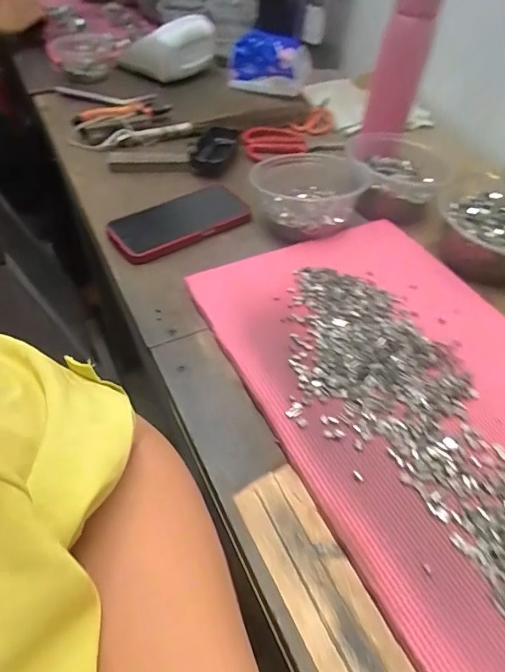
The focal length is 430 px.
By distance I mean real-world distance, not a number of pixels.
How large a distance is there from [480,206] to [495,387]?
0.818ft

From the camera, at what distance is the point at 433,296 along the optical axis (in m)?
0.441

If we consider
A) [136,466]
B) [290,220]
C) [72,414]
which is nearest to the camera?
[72,414]

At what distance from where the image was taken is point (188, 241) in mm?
496

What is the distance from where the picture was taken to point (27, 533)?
143mm

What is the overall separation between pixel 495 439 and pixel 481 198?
312 mm

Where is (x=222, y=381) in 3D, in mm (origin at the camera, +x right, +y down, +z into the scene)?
(-27, 40, 377)

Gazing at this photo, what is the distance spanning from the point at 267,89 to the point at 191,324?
57.8 centimetres

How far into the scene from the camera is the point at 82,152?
0.662 meters

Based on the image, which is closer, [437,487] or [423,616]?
[423,616]

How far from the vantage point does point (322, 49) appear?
972mm

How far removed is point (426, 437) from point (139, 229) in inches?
15.62

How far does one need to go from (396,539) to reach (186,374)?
0.688 feet

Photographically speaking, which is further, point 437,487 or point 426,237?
point 426,237

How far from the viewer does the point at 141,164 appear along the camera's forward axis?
1.981 feet

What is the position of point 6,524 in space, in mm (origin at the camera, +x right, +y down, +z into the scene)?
(-80, 61, 140)

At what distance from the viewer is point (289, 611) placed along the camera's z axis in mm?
267

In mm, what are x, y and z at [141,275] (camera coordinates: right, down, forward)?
(-121, -65, 467)

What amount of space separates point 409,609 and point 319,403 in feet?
0.489

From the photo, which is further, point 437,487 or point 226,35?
point 226,35

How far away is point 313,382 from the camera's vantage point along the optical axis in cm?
36.2

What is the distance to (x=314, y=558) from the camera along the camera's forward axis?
290 mm

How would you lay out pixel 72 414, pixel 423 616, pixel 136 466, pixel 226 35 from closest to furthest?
pixel 72 414, pixel 136 466, pixel 423 616, pixel 226 35
